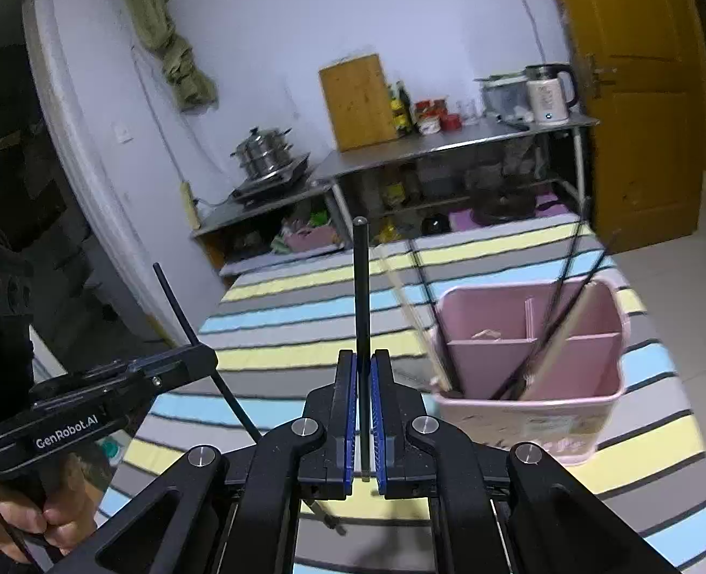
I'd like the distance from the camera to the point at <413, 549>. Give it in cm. 21.8 centimetres.
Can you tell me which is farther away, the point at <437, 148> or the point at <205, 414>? The point at <437, 148>.
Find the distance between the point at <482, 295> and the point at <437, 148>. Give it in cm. 101.6 centimetres.
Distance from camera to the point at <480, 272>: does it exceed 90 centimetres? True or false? False.
